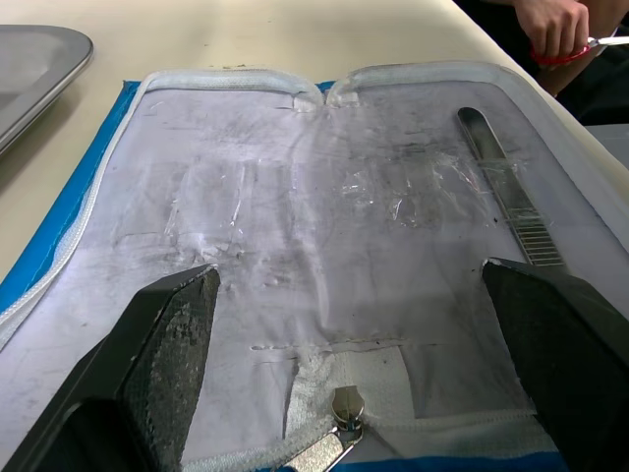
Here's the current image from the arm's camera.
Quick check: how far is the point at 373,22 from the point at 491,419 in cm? About 27 cm
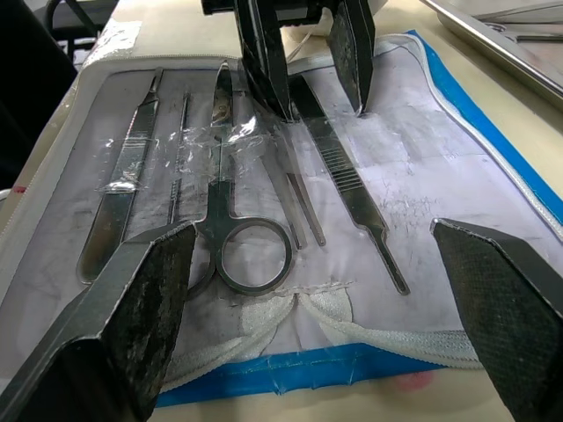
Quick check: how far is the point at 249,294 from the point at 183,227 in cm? About 3 cm
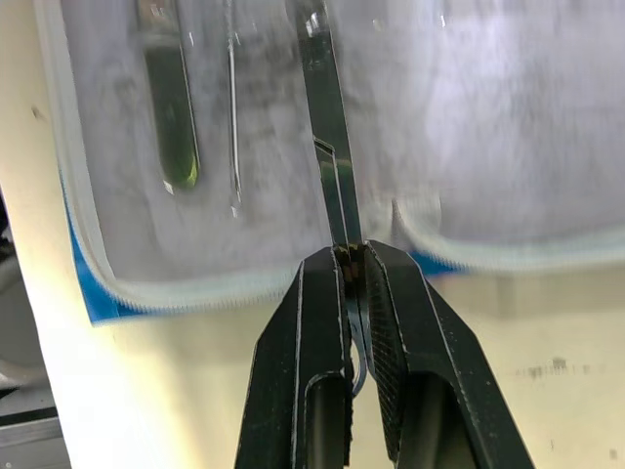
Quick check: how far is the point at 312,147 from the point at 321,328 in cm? About 6 cm
